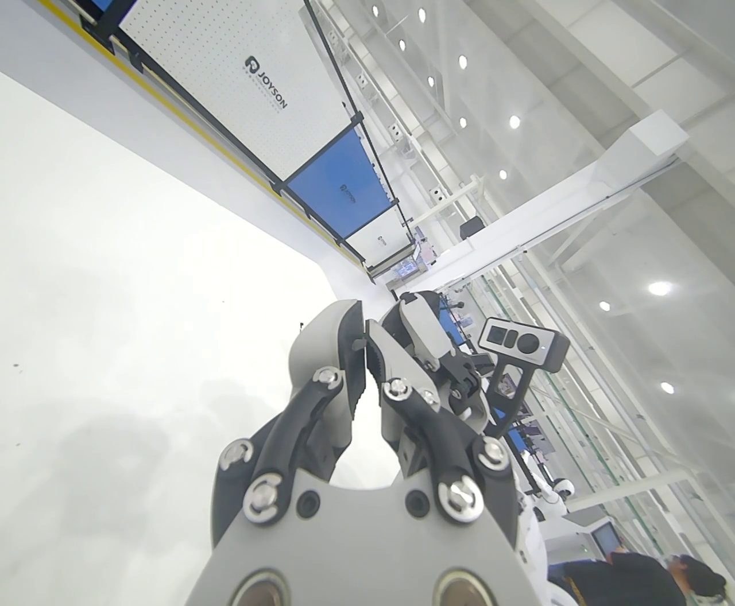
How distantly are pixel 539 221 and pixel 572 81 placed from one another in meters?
1.373

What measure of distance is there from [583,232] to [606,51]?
6.281 feet

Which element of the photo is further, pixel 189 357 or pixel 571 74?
pixel 571 74

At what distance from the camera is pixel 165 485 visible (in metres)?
0.196

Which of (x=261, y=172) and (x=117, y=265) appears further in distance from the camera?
(x=261, y=172)

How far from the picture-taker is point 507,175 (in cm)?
390.5

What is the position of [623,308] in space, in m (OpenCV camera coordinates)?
(3.397, -0.163, 3.288)

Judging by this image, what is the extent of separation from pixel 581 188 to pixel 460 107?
269.3 cm

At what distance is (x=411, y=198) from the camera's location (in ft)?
15.277

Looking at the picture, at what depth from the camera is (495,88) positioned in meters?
3.306

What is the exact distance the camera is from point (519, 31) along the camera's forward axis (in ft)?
8.764

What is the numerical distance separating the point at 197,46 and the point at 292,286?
1811 mm

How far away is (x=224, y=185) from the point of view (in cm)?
167.6

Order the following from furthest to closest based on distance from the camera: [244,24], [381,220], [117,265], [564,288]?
[564,288] > [381,220] > [244,24] > [117,265]

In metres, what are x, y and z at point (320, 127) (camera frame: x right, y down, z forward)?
(-0.323, -1.519, 2.030)

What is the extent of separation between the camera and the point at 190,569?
0.180 metres

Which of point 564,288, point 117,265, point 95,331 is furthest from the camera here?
point 564,288

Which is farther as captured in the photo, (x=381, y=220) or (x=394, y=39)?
(x=394, y=39)

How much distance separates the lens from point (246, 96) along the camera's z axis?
1.669 m

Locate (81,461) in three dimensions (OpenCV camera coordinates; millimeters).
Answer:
(-183, 91, 161)

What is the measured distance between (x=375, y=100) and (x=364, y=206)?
3058mm

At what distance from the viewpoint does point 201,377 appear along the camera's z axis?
273 mm

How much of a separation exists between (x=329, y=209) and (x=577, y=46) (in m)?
2.718
